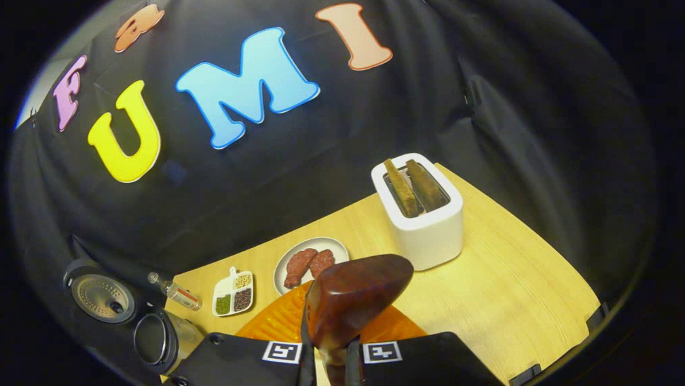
**Question:** Check which of the dark wooden spoon at pixel [357, 296] and the small bottle at pixel [180, 295] is farther from the camera. Answer in a sentence.
**Answer:** The small bottle, it's more distant.

**Question:** Estimate the true distance between the dark wooden spoon at pixel [357, 296] and the small bottle at pixel [180, 295]. Tell me briefly.
**Answer:** Somewhere around 695 mm.

**Question:** Under 200 mm from the camera, the white toaster at pixel [421, 215]? (Y/N)
**Answer:** N

**Question:** Checking: how far is the spot at pixel [179, 128] from my camera right now? Tell me briefly.
**Answer:** Looks like 523 mm.

